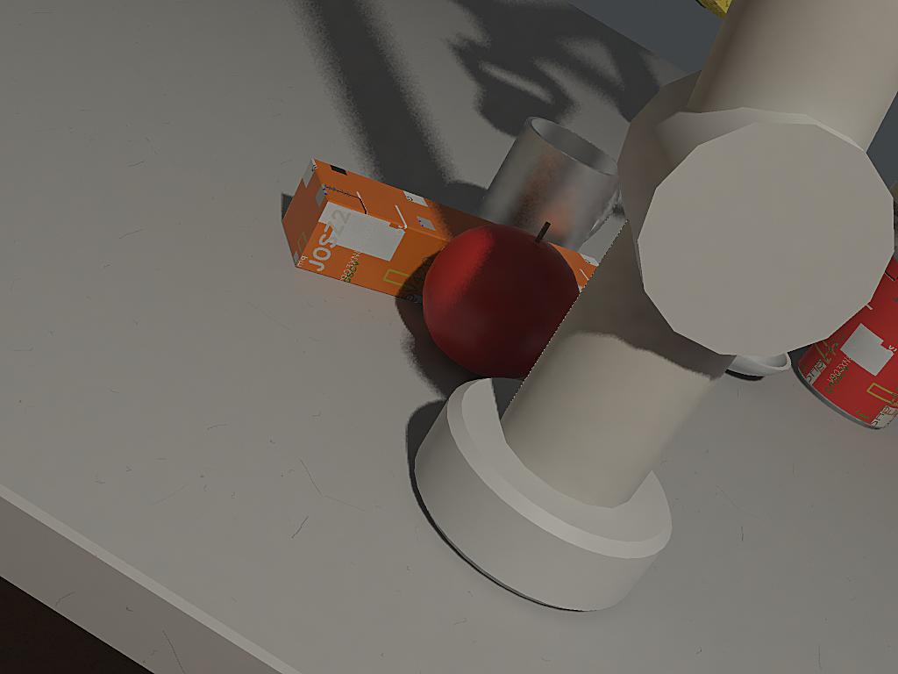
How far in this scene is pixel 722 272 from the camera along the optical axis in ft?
0.993

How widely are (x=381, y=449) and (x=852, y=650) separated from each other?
0.226m

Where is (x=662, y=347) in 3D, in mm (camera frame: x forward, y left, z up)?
(328, -70, -4)

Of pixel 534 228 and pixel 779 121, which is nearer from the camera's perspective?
pixel 779 121

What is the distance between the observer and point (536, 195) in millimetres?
570

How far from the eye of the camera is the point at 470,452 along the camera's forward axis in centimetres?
35.3

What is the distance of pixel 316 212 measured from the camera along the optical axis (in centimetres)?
47.5

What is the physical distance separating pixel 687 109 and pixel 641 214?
44 millimetres

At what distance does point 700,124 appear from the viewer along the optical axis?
30.3cm

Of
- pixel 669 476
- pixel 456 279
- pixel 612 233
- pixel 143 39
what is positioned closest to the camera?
pixel 456 279

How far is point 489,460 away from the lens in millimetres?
351

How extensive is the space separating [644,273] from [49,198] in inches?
10.20

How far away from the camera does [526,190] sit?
57.2 cm

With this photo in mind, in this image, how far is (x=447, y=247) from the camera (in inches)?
18.20

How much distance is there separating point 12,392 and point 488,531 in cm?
16.1

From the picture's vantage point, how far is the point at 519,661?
1.073 feet

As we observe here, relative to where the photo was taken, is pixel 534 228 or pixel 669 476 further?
pixel 534 228

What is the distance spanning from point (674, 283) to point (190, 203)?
0.874 ft

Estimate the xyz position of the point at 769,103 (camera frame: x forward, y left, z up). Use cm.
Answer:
(29.5, -9.4, 6.8)

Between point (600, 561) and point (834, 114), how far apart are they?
16.2 centimetres

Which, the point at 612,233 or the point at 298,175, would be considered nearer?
the point at 298,175

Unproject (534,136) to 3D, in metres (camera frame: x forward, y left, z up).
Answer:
(0.568, -0.048, 0.113)

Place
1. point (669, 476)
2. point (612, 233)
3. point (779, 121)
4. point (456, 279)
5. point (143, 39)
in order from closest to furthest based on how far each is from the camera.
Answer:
point (779, 121), point (456, 279), point (669, 476), point (143, 39), point (612, 233)
